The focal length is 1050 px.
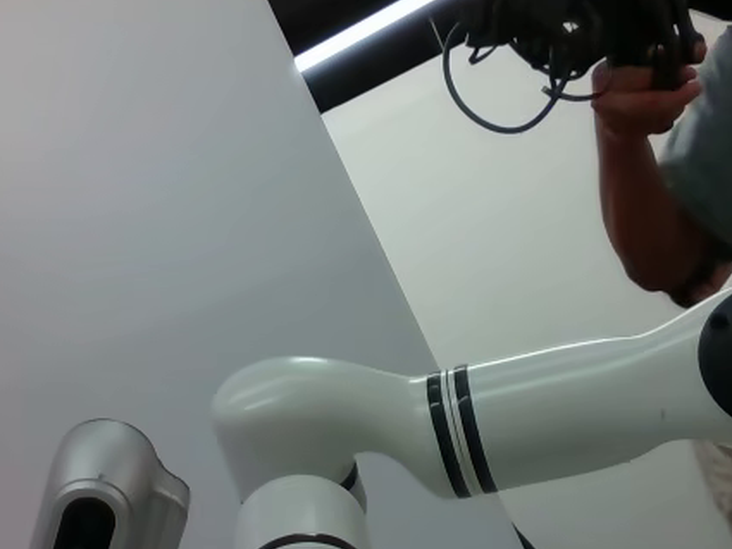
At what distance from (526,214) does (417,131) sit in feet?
1.497

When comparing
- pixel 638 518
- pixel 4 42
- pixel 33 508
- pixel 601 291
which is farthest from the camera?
pixel 601 291

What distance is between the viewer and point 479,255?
9.671ft

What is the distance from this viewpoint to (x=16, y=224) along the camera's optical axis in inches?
37.66

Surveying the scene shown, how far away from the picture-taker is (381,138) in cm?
324.6

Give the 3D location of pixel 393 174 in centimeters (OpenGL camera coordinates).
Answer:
(8.1, 29.7, -315.8)

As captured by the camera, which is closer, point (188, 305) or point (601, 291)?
point (188, 305)

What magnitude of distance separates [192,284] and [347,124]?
247.2cm

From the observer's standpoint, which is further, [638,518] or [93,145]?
[638,518]

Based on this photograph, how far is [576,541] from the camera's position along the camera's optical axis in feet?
7.400

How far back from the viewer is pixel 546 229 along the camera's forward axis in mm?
2942

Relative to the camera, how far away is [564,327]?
280.4 centimetres

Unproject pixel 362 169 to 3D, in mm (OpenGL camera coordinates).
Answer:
(-11, 317, -3194)

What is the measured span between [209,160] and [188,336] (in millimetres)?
169

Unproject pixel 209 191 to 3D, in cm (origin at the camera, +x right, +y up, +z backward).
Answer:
(-14.2, 7.5, -94.6)

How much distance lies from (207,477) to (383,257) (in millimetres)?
239

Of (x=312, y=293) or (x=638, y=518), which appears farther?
(x=638, y=518)

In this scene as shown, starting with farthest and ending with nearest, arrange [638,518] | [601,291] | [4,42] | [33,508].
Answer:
[601,291], [638,518], [4,42], [33,508]

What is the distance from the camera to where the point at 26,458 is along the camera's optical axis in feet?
2.863

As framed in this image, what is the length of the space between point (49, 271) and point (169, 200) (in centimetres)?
12.7

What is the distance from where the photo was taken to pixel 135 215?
3.104ft

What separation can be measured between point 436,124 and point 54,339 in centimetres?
239.8

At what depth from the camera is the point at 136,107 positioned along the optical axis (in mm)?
987
